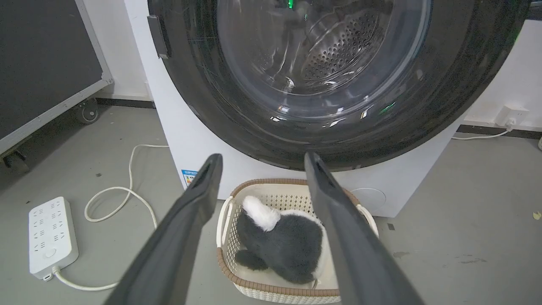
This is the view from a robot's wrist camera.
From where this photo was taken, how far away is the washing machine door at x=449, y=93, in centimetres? It's about 31.1 centimetres away.
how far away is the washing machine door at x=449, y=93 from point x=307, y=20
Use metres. Approximately 0.256 metres.
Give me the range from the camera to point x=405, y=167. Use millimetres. Depth: 449 millimetres.
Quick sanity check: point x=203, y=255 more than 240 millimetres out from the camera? Yes.
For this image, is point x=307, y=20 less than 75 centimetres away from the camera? Yes.
